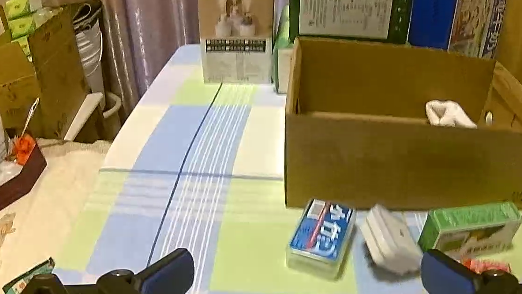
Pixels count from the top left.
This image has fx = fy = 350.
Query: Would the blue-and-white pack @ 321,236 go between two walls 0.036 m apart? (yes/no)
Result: No
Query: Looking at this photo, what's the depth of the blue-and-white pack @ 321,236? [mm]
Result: About 348 mm.
